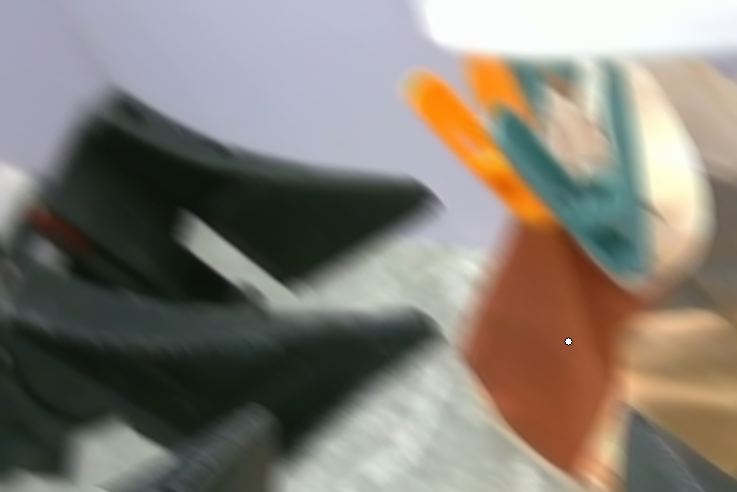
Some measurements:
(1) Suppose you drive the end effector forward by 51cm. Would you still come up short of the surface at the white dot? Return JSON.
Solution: {"value": false}
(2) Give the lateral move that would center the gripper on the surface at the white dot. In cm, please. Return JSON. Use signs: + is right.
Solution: {"right_cm": 5.9}
